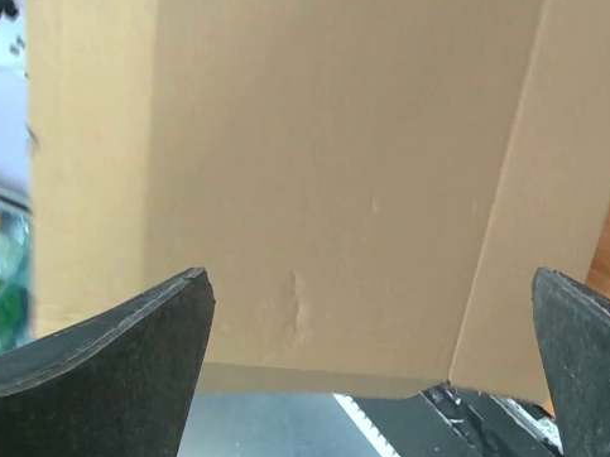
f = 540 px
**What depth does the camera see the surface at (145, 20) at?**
242 millimeters.

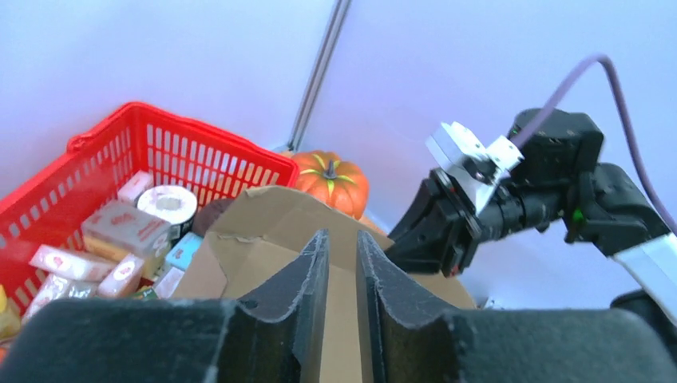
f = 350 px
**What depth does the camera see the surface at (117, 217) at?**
556 millimeters.

